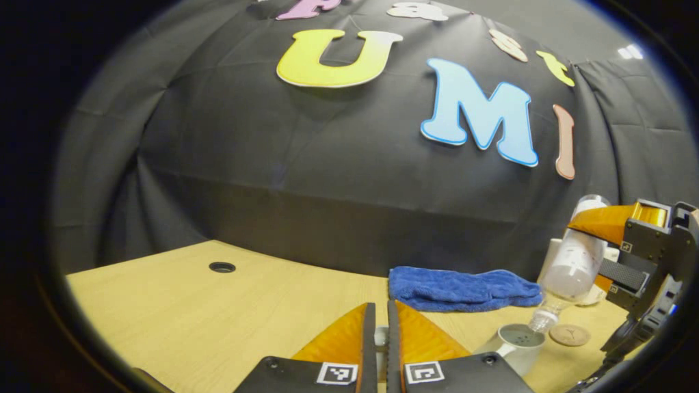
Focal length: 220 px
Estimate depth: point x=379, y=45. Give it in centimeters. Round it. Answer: 51 cm.
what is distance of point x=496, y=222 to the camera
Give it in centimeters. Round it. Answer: 48 cm.
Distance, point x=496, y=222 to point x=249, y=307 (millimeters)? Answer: 597 mm.
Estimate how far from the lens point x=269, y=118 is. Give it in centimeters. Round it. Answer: 51 cm.
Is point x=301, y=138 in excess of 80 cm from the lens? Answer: Nope.
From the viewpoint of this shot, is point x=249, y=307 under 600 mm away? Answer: Yep.
